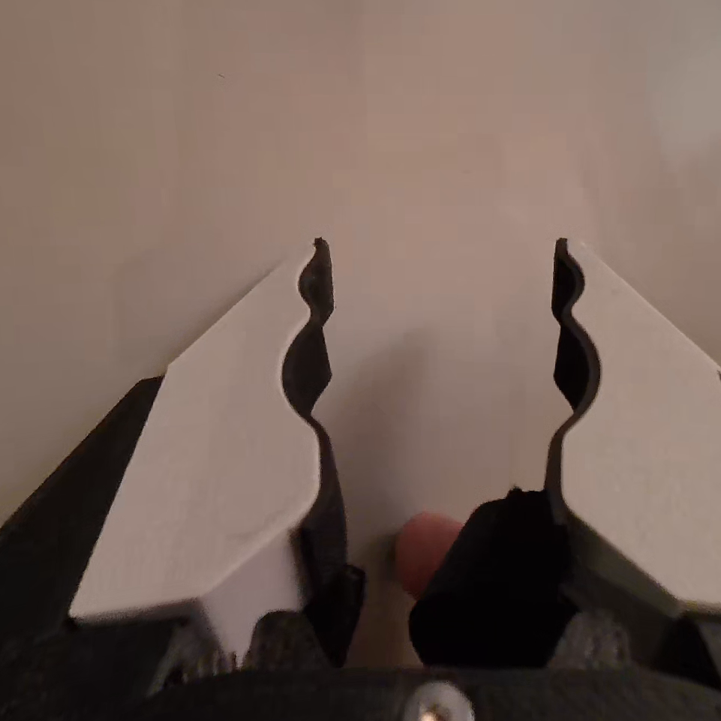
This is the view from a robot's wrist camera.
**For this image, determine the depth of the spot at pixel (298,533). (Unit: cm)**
7.3 centimetres

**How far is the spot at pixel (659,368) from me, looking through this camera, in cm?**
8.8 centimetres

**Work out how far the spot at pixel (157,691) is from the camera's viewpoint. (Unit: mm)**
61 millimetres

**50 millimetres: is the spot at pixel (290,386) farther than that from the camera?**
yes

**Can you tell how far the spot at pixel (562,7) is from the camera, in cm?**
23.5 centimetres

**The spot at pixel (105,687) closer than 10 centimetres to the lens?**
yes

